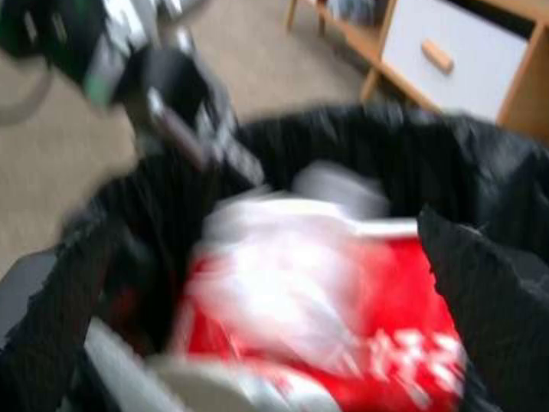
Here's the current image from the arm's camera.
The point at x=410, y=204 is at a depth of 9.8 inches.
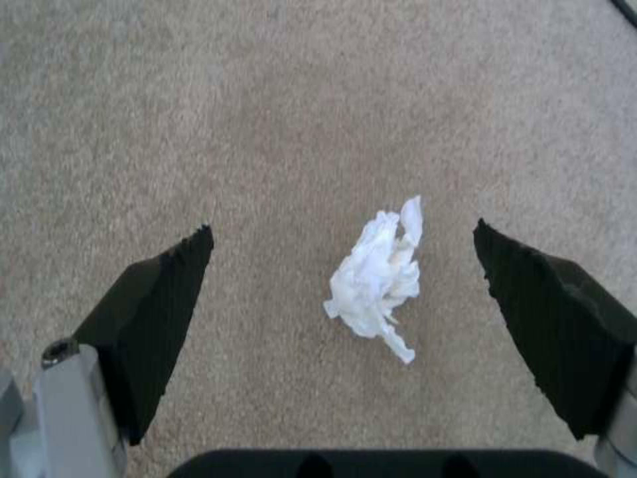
The point at x=599, y=80 is at a depth of 12.0 inches.
